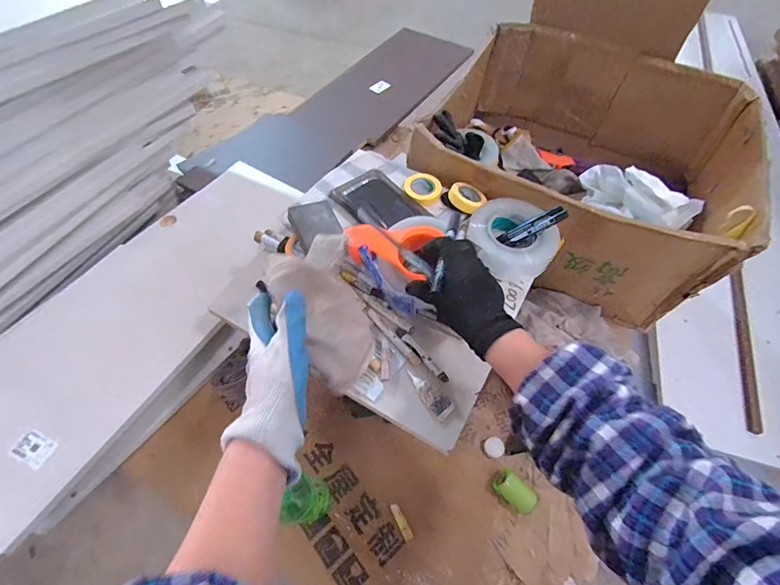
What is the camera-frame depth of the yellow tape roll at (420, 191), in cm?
71.2
